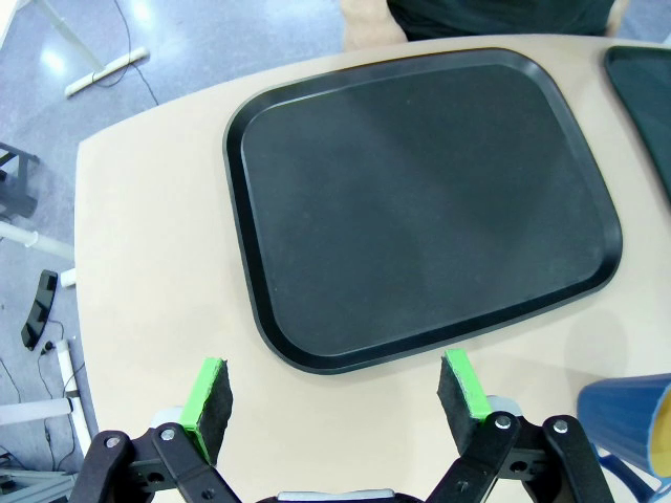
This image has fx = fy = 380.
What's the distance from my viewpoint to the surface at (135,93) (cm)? I'd estimate 144.2 centimetres.
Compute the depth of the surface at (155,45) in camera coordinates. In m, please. 1.503 metres.
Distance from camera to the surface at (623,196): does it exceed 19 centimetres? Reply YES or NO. YES.
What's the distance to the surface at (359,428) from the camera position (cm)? Roughly 28.4 centimetres.
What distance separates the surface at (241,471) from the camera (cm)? Maybe 28.0 centimetres.
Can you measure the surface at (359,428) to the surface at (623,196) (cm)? They're about 34.6 centimetres apart.
